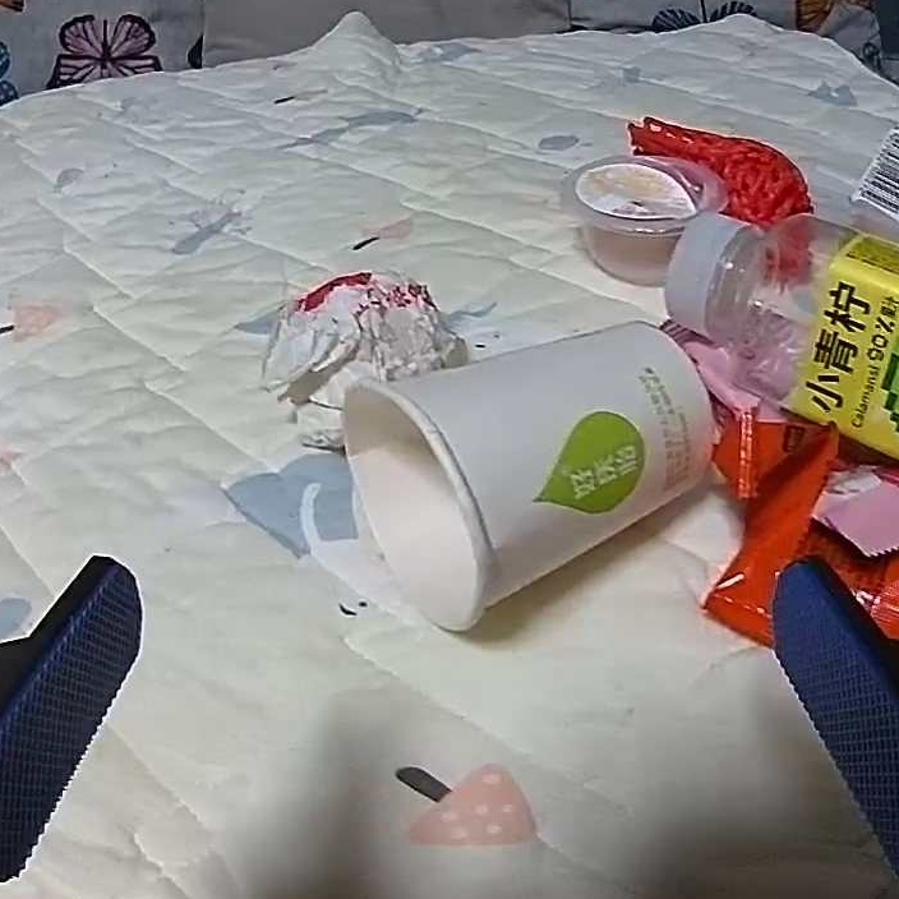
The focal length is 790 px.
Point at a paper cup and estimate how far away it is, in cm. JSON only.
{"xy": [497, 468], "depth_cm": 16.7}
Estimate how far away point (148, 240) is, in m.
0.385
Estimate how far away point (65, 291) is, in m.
0.353
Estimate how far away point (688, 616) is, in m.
0.197
